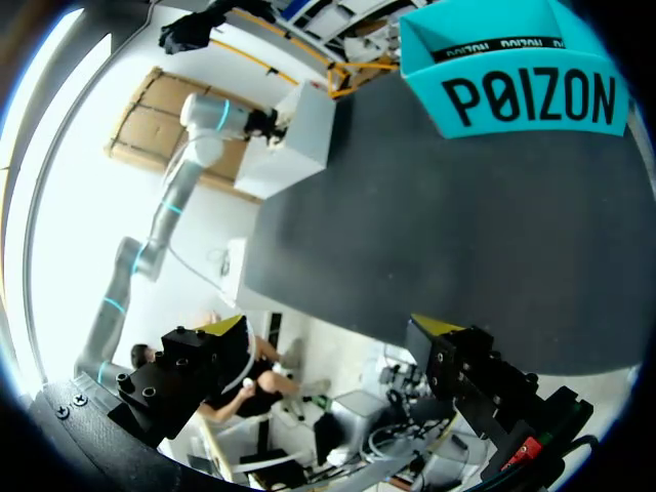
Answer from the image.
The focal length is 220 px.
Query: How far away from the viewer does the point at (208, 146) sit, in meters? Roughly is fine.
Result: Its depth is about 0.47 meters.
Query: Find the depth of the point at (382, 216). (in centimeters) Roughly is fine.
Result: That's 40 centimeters.
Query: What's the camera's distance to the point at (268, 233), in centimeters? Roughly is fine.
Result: Looks like 75 centimeters.
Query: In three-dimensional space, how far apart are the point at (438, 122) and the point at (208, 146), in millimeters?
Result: It comes to 536 millimeters.
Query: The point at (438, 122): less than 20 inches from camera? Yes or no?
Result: yes
